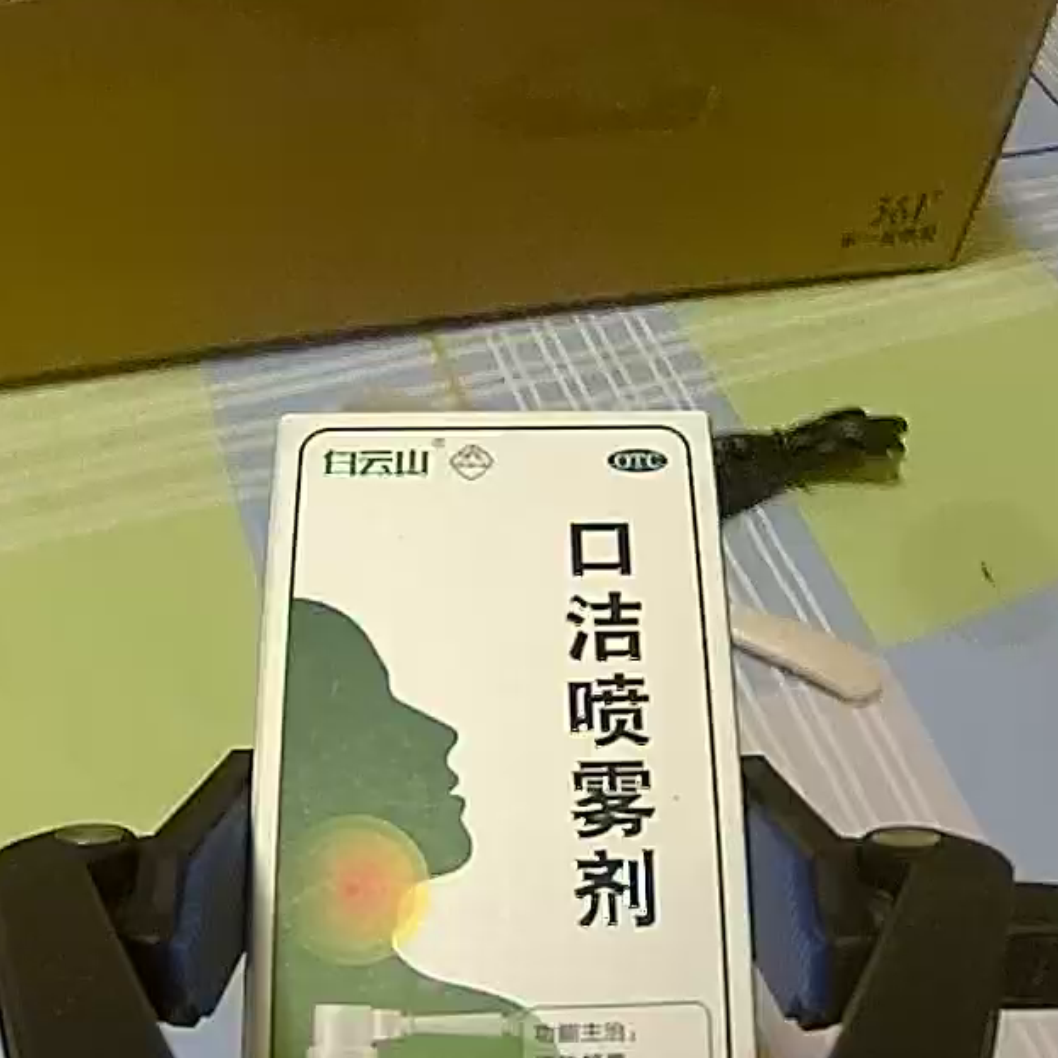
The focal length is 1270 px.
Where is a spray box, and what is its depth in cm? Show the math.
Position in the image: (503, 914)
Opposite edges: (254, 773), (737, 767)
Size in pixels = √((737 − 254)² + (773 − 767)²) = 483 px
True size ≈ 4.9 cm
Depth = focal length × true size / size in pixels = 1270 × 4.9 / 483 = 12.9 cm
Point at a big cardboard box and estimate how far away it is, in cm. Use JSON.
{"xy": [116, 155], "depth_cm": 29.0}
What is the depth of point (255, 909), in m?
0.117
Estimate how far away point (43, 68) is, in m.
0.264
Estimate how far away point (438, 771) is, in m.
0.124
